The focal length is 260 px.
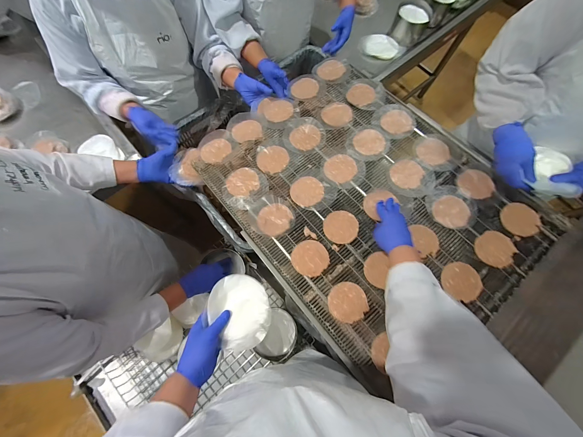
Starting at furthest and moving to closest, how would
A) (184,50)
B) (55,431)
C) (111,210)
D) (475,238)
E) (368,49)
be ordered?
(55,431)
(368,49)
(184,50)
(111,210)
(475,238)

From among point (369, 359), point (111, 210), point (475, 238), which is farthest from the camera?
point (111, 210)

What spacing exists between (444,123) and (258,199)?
225.7 cm

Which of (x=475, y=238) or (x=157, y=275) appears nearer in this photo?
(x=475, y=238)

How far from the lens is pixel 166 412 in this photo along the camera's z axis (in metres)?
0.38

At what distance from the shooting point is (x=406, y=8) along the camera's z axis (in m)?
1.08

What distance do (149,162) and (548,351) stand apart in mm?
935

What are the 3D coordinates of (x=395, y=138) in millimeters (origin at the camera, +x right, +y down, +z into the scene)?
(296, -227, 726)

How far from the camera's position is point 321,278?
604mm

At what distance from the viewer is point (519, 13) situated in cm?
55.7

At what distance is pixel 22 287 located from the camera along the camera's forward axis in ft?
1.38

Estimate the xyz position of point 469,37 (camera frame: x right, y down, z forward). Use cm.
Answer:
(144.1, -146.9, 207.1)

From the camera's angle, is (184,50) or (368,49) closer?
(184,50)

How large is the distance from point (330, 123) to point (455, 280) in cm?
52.1

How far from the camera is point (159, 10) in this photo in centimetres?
72.1

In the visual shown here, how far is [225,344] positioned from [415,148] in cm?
68.4

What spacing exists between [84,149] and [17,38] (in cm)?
65.7

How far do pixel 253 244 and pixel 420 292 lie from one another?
38.0 cm

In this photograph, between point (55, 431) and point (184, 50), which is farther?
point (55, 431)

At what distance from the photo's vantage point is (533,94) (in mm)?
599

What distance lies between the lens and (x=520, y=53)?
56.9cm

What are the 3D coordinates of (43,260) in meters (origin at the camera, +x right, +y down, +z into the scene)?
(-0.438, 0.074, 0.452)

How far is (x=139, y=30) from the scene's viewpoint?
29.03 inches
